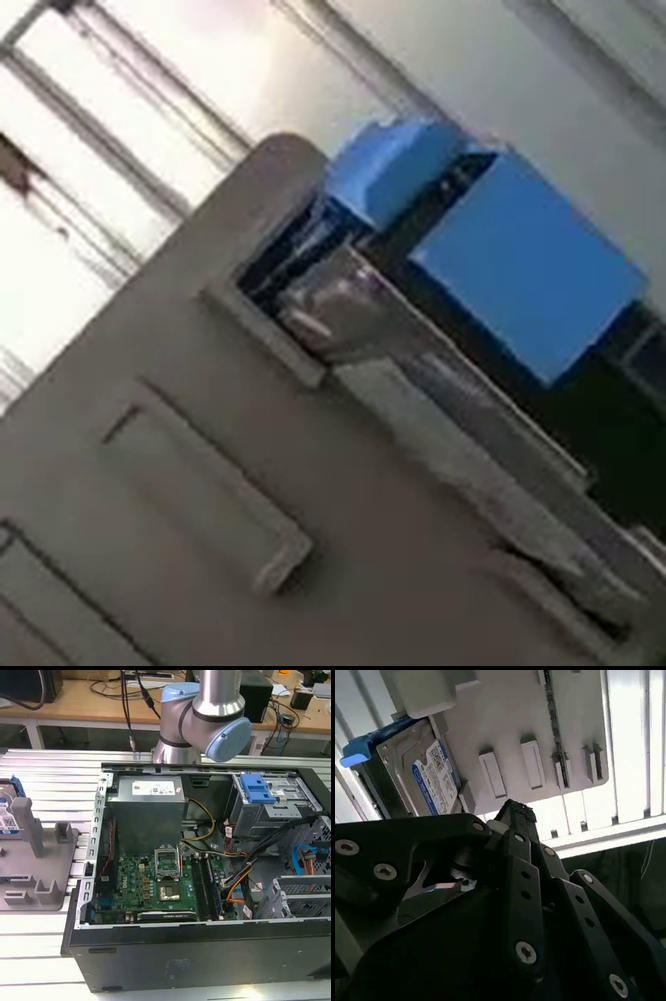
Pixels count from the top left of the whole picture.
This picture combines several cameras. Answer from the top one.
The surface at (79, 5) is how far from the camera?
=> 34.1 centimeters
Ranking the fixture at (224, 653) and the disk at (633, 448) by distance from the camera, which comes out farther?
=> the fixture
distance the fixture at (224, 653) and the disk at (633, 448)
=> 16.4 centimeters
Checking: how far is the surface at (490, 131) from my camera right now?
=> 35.0 centimeters
